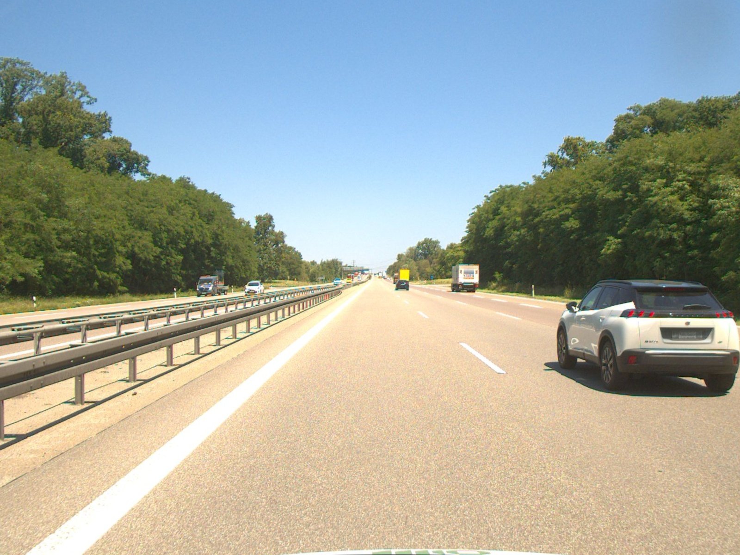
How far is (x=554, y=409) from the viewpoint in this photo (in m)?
8.95

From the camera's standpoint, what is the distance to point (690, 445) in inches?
277

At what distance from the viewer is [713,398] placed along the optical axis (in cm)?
983

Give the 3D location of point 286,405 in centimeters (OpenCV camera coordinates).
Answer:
(-101, 147, 908)

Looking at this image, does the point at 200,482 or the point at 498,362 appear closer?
the point at 200,482

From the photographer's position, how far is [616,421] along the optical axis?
819 cm

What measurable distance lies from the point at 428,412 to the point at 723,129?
42.3 metres

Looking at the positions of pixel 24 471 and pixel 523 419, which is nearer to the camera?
pixel 24 471

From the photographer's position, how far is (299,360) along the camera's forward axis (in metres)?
14.0

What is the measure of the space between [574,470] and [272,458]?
255 centimetres

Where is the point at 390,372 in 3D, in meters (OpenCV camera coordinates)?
(0.35, 1.50, 12.41)

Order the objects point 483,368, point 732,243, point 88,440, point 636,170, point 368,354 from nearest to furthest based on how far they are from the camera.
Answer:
1. point 88,440
2. point 483,368
3. point 368,354
4. point 732,243
5. point 636,170

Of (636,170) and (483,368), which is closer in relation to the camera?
(483,368)

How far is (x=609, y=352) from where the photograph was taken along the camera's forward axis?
10.8 metres

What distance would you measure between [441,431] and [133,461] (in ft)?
9.91

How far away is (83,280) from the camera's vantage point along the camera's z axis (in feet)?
240

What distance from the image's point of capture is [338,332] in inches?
839

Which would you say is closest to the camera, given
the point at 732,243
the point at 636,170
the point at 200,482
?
the point at 200,482

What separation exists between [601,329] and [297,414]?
508 centimetres

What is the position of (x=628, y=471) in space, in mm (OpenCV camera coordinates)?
(2125, 1525, 6087)

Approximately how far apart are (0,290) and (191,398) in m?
63.5

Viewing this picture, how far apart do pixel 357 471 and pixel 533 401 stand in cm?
415

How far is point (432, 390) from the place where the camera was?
1042 cm
